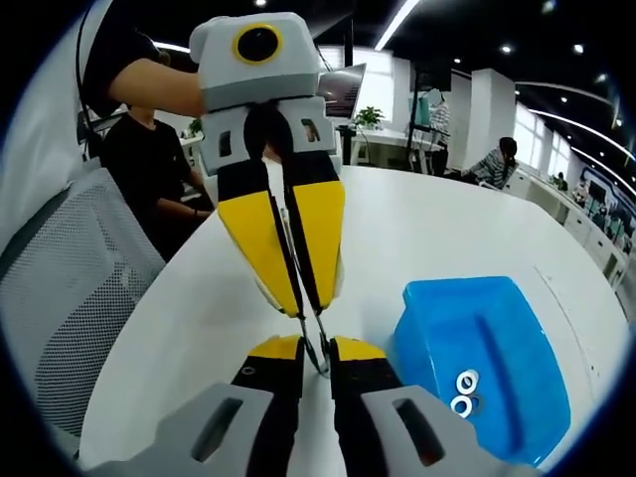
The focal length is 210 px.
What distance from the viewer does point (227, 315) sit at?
16.7 centimetres

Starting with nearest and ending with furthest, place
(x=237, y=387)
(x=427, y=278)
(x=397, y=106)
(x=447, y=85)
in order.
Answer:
(x=237, y=387) → (x=427, y=278) → (x=447, y=85) → (x=397, y=106)

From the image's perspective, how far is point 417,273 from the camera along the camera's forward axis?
22.0 centimetres

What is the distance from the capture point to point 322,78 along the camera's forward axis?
753 millimetres

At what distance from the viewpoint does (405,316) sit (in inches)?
5.21

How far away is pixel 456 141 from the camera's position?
3.366m

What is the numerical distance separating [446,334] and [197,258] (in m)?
0.283

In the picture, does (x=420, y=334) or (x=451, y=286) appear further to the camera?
(x=451, y=286)

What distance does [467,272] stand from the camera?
219mm

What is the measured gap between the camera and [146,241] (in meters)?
0.199

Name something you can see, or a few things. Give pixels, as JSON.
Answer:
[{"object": "mesh chair", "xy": [60, 299]}]

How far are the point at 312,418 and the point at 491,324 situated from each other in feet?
0.592

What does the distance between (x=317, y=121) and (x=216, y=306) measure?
0.575ft

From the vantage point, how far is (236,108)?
10.9cm

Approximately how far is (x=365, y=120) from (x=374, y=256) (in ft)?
9.966

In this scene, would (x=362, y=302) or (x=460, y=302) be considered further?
(x=362, y=302)

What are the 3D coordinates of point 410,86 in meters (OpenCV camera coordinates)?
(0.858, -1.461, 1.434)

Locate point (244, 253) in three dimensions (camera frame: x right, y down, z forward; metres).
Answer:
(-0.025, 0.004, 0.067)
